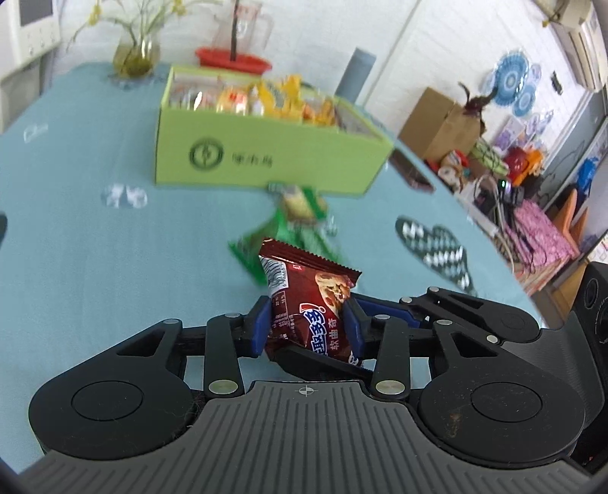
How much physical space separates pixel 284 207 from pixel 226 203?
6.1cm

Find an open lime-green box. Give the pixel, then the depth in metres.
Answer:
(266, 152), 0.291 metres

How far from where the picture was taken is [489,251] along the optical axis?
47.7 cm

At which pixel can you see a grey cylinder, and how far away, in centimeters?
[357, 72], 61.6 centimeters

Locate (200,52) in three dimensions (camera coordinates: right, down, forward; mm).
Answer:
(-252, -428, 516)

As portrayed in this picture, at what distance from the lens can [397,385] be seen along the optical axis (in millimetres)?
61

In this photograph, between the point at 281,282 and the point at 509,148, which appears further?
the point at 509,148

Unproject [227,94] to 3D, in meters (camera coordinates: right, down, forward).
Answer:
(-0.092, -0.159, 0.275)

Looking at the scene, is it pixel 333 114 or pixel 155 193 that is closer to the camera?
pixel 155 193

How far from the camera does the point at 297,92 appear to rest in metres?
0.330

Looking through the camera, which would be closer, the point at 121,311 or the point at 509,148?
the point at 121,311

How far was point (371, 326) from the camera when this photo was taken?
0.356 feet

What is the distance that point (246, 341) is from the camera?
97mm

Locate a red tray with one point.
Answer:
(238, 64)

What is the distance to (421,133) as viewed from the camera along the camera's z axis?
92.5 centimetres

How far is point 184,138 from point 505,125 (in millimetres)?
1569

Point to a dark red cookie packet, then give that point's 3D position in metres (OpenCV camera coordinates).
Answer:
(308, 300), at (-0.001, 0.032, 0.141)

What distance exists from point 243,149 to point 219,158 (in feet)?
0.089

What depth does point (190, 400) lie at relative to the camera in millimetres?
53

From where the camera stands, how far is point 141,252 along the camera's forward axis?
0.208 meters

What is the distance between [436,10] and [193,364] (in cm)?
107.8
